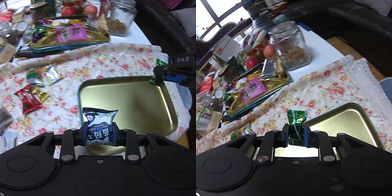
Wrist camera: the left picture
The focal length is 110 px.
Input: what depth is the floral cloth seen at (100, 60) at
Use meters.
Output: roughly 0.388 m
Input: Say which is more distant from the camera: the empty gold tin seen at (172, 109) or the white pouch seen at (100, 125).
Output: the empty gold tin
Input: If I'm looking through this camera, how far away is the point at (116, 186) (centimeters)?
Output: roughly 3.9 cm
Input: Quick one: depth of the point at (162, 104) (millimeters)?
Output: roughly 358 mm
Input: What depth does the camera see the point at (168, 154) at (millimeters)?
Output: roughly 55 mm
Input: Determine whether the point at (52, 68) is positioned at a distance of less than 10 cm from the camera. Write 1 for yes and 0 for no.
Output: 0
